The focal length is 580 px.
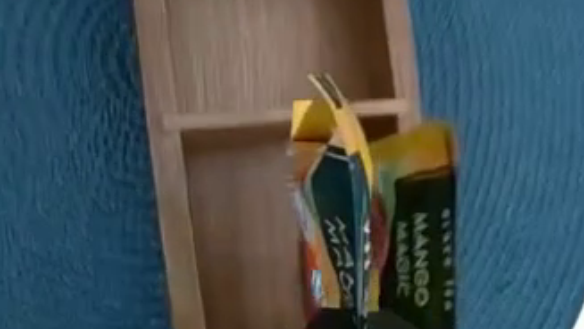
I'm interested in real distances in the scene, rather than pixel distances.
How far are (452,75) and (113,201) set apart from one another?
137 mm

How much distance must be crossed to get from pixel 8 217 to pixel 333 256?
0.13 meters

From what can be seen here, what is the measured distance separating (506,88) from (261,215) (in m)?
0.12

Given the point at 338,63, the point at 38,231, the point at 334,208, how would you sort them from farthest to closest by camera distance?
the point at 338,63 → the point at 38,231 → the point at 334,208

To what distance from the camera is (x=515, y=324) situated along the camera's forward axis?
0.22m

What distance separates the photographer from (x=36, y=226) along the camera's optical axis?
0.19 m

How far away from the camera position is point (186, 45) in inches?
7.93

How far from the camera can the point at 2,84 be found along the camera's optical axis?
0.19 meters

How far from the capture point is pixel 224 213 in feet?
0.62

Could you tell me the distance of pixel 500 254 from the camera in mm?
226

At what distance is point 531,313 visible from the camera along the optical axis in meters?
0.23

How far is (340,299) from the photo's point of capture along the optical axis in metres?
0.10

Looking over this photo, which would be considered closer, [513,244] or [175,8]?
[175,8]

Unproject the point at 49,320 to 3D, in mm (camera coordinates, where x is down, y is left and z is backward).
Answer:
(52, 80, -185)

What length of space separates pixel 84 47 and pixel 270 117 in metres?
0.07

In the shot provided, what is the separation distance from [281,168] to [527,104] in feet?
0.36

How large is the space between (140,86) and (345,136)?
111 millimetres

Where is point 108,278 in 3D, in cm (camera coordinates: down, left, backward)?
(3.8, 6.2, -19.1)

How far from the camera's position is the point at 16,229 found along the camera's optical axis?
0.612 ft

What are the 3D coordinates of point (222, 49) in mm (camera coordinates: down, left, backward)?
(-39, 24, -204)

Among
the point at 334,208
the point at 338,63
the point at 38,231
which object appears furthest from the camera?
the point at 338,63

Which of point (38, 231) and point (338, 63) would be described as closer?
point (38, 231)

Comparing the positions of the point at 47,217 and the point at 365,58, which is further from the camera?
the point at 365,58
